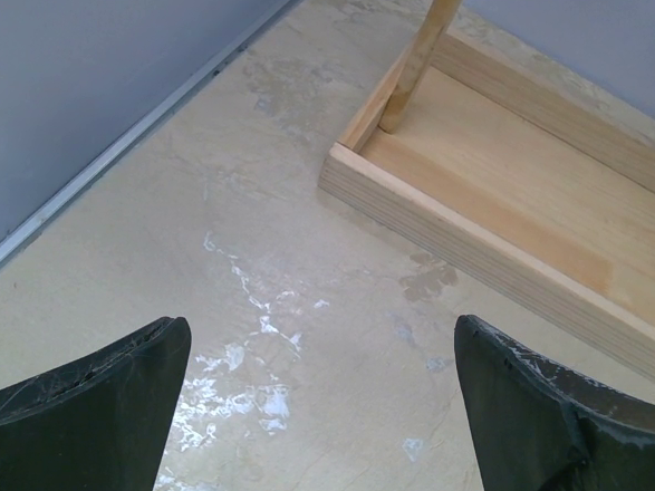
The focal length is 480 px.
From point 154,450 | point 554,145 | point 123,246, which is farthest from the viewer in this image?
point 554,145

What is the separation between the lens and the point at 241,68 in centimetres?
50.1

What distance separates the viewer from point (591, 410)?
0.074 meters

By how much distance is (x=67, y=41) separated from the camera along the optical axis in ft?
1.202

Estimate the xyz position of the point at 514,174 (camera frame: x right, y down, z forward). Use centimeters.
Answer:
(19.9, -7.5, 50.1)

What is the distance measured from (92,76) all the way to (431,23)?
28.4cm

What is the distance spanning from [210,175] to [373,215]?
152 millimetres

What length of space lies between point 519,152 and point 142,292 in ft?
1.329

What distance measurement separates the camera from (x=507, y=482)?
0.331ft

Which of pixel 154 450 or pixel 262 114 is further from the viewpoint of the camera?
pixel 262 114

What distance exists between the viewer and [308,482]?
13.40 inches

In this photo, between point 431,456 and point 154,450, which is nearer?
point 154,450

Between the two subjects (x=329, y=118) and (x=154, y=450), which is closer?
(x=154, y=450)

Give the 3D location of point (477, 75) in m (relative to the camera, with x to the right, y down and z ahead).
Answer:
(0.168, -0.191, 0.531)

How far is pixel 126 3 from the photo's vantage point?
1.303 feet

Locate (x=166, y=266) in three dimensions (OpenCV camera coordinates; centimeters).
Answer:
(-13.0, 1.7, 39.2)

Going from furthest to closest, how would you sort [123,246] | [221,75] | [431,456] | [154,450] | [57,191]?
[221,75]
[57,191]
[123,246]
[431,456]
[154,450]

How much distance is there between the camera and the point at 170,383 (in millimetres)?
134

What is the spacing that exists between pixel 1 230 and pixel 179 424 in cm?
22.7

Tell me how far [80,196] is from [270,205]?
0.158 meters

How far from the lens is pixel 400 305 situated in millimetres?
414

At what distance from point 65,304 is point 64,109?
0.161 metres

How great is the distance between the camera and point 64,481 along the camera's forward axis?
3.30 inches
